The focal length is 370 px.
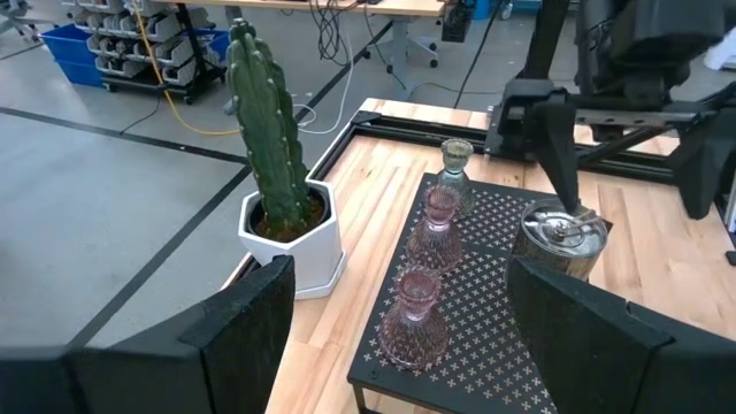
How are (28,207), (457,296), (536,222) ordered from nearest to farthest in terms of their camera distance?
1. (536,222)
2. (457,296)
3. (28,207)

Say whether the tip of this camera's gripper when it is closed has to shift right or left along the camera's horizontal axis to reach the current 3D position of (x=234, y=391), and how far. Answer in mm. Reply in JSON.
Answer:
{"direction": "left", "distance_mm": 36}

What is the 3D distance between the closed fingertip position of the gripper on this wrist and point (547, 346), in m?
0.041

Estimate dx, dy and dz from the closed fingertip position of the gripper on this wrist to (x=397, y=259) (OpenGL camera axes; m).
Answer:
(0.021, -0.038, -0.331)

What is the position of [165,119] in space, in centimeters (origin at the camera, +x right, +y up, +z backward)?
(-154.4, 68.7, -277.1)

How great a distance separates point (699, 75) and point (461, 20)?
198.3 cm

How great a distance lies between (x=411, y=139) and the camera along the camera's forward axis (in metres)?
0.865

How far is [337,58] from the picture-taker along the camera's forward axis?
3.406m

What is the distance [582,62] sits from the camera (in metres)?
0.302

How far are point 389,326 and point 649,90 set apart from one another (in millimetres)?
282

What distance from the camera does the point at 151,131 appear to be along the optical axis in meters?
2.638

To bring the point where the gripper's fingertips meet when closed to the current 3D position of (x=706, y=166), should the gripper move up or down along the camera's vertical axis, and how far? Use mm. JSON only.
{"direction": "up", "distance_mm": 49}

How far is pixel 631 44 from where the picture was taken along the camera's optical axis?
24.1 cm

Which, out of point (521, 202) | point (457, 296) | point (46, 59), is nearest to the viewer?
point (457, 296)

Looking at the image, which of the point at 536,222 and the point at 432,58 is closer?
the point at 536,222

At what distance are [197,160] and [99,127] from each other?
1.020 metres

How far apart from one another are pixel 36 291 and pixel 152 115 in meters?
1.592

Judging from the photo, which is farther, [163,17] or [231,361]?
[163,17]

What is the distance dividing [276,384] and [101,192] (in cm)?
224.7

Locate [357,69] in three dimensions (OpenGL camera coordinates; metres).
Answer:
(-0.121, 1.223, -3.223)

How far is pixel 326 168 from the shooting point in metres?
0.807

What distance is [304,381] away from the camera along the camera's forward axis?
0.476m

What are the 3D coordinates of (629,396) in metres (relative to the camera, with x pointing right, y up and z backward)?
(0.044, -0.032, -0.063)

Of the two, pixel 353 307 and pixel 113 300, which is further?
pixel 113 300

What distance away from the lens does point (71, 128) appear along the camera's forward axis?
8.941ft

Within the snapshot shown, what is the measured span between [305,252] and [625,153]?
711mm

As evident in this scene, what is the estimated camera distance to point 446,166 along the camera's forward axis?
0.457 m
